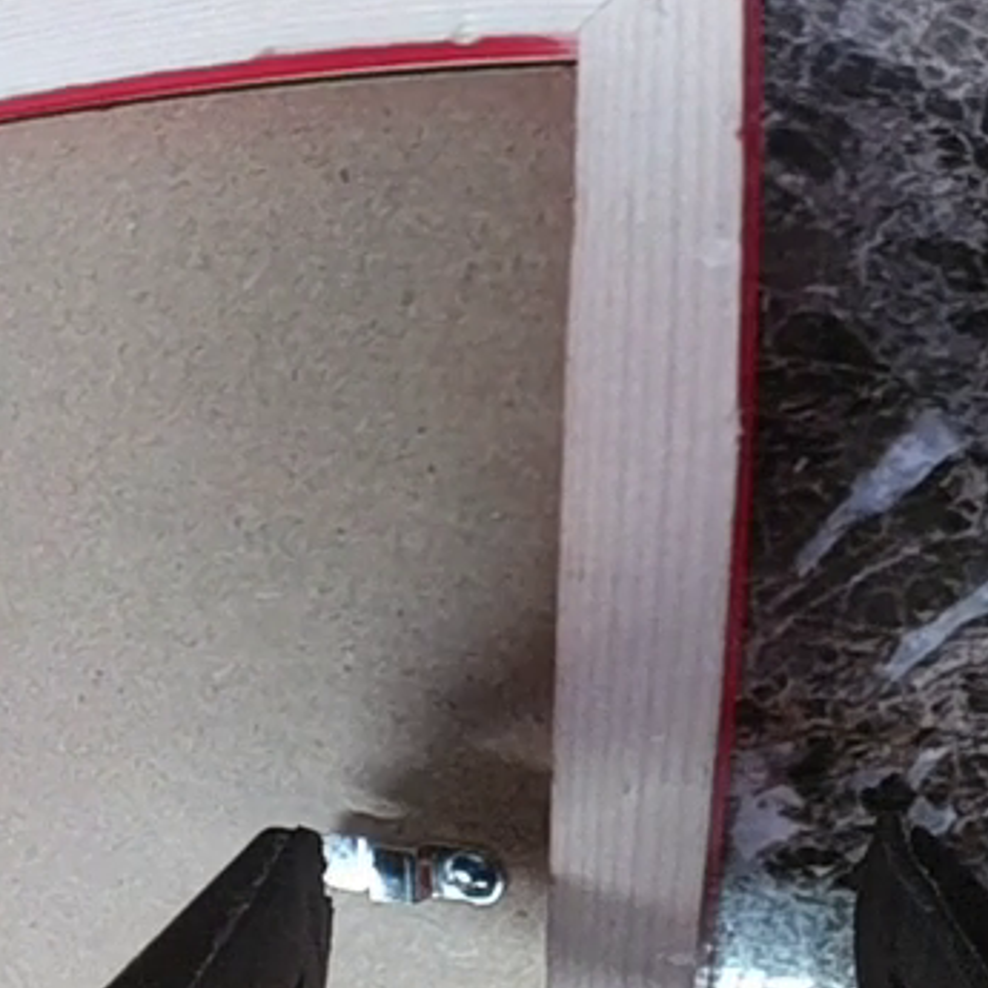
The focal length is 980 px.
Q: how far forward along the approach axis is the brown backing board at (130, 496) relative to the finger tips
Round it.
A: 4 cm
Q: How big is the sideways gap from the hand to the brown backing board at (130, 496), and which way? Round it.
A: left: 6 cm
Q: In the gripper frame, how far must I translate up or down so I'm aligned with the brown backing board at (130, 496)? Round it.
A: up: 2 cm
